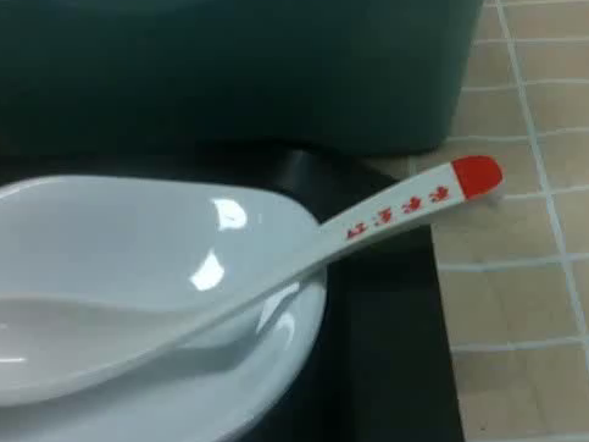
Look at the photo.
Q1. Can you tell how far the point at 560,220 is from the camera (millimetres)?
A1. 372 millimetres.

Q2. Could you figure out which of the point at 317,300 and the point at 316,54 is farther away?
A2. The point at 316,54.

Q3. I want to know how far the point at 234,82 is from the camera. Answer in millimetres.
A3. 387 millimetres.

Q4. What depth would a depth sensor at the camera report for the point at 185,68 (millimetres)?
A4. 382 millimetres.

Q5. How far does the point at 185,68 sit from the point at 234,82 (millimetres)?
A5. 17 millimetres.

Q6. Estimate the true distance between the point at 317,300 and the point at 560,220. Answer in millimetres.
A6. 114 millimetres.

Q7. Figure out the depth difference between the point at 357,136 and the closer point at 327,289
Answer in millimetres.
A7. 82 millimetres.

